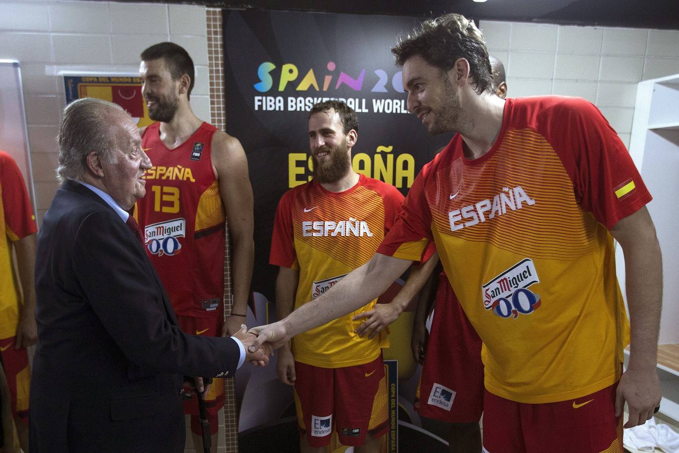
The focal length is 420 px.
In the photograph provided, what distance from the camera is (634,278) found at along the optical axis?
113cm

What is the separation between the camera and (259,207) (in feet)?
7.64

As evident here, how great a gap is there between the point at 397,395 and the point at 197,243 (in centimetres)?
143

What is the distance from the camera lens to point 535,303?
1260mm

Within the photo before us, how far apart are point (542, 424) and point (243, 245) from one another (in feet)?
4.82

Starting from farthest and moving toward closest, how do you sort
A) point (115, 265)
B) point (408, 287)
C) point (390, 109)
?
point (390, 109) > point (408, 287) > point (115, 265)

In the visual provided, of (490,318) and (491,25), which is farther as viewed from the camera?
(491,25)

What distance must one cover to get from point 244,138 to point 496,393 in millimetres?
1689

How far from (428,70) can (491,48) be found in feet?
4.29

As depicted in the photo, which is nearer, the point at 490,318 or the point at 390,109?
the point at 490,318

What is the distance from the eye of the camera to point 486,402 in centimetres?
147

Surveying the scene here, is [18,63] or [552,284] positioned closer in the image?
[552,284]

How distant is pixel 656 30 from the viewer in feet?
8.22

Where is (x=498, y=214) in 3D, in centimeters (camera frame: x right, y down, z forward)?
(49, -4, 129)

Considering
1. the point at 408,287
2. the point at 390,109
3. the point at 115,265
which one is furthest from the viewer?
the point at 390,109

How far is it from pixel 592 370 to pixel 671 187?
1997mm

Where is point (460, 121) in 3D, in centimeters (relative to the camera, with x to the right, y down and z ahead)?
(38, -33, 133)

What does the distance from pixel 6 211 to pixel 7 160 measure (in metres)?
0.25

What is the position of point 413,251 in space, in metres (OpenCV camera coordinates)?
(0.28, 0.10, 1.58)

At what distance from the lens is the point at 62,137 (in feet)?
4.21

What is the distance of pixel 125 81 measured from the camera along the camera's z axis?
7.21 feet

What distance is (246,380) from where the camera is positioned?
7.98 feet

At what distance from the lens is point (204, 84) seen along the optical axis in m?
2.23
